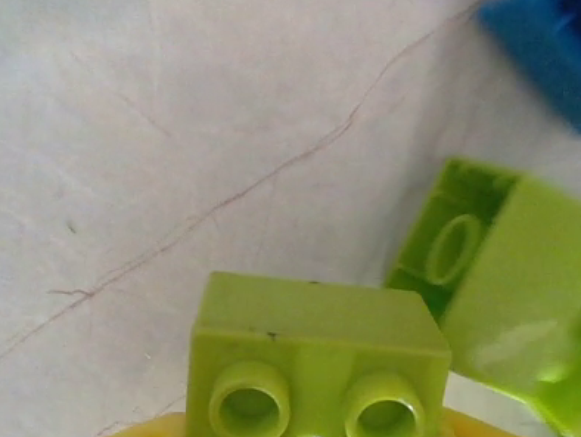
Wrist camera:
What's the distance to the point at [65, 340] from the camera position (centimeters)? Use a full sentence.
The camera sees the point at [65, 340] at a depth of 11.2 centimeters.
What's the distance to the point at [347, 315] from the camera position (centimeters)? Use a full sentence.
The camera sees the point at [347, 315] at a depth of 7.5 centimeters.
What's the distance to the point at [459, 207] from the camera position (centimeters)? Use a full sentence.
The camera sees the point at [459, 207] at a depth of 10.4 centimeters.
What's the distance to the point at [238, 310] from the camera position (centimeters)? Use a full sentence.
The camera sees the point at [238, 310] at a depth of 7.3 centimeters.
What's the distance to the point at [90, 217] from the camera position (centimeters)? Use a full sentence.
The camera sees the point at [90, 217] at a depth of 10.8 centimeters.
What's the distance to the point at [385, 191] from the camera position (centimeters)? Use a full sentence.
The camera sees the point at [385, 191] at a depth of 11.3 centimeters.
